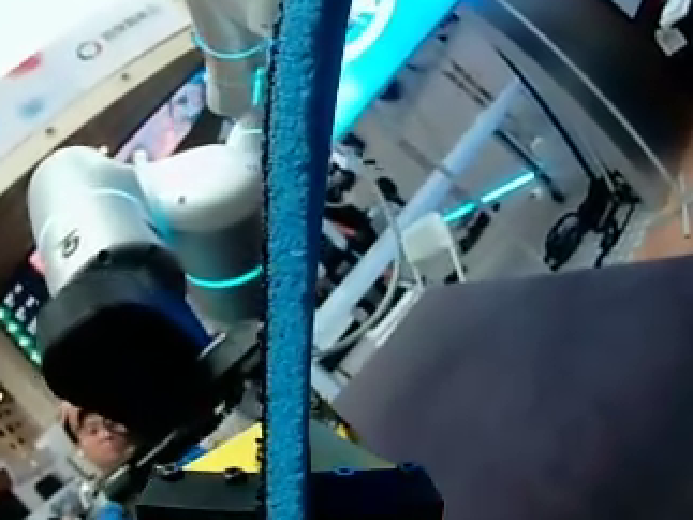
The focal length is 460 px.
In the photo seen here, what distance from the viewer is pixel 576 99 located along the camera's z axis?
160.6 cm

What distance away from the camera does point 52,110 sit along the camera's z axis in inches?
218.49

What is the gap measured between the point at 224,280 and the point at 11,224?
7.207 metres

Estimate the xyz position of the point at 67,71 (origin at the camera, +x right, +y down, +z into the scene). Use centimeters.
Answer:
(-421.8, -291.7, 559.3)

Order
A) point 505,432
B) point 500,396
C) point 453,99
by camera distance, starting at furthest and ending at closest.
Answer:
point 453,99 → point 500,396 → point 505,432

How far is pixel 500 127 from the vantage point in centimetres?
301.8

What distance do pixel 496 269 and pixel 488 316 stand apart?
8.285 feet

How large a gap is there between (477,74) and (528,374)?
343.4 centimetres

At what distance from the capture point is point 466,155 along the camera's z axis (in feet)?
7.472

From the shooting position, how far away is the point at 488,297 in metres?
0.667

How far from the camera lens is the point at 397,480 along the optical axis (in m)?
0.082

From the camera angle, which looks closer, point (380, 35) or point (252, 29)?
point (252, 29)

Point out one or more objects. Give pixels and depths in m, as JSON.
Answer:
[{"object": "insole", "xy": [303, 153], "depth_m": 0.055}]

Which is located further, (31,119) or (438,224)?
(31,119)

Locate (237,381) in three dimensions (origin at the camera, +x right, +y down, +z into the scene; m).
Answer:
(-0.054, 0.061, 0.217)

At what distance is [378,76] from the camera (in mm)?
1394

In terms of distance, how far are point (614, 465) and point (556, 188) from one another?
9.859 feet

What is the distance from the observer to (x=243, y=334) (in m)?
0.222
